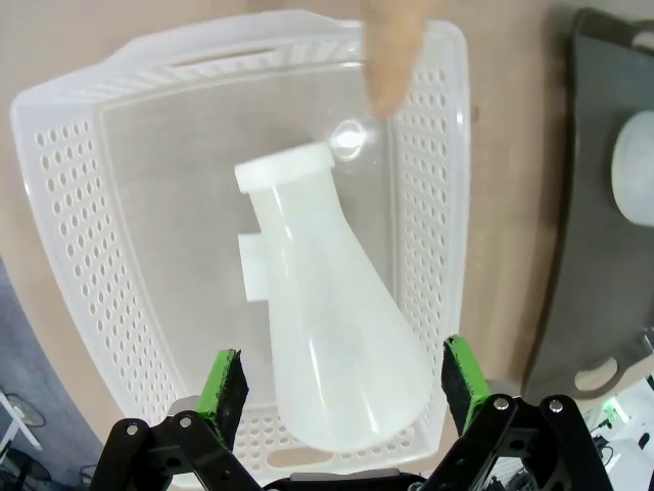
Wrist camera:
Input: Depth of the spot at (363,129) from the viewer?
Output: around 22.0 centimeters
Input: Which is closest to the camera between the flask located at (327,338) and the spot at (188,450)?
Output: the spot at (188,450)
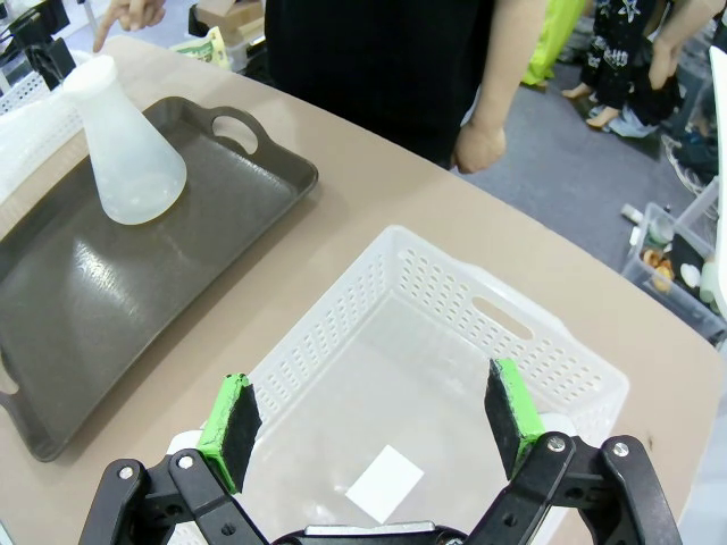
Input: Depth of the white label located at (385,483) from the viewer?
Output: around 28.5 centimeters
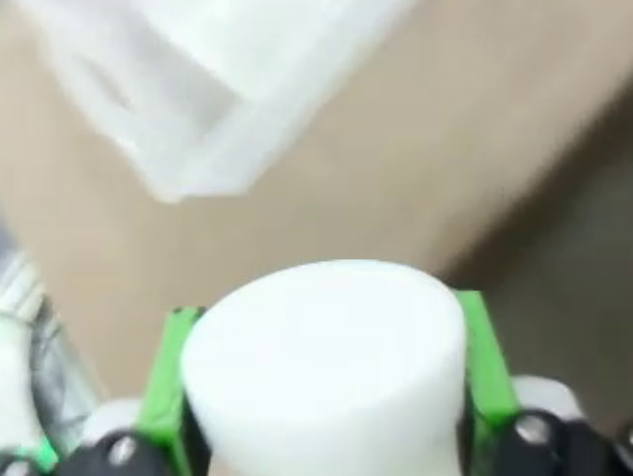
Input: Depth of the spot at (435,88) from the viewer?
Output: around 38.5 centimeters
